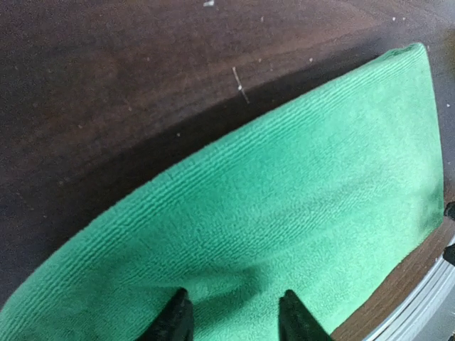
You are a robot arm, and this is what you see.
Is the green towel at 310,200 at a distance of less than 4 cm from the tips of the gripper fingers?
No.
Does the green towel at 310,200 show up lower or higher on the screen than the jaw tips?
Higher.
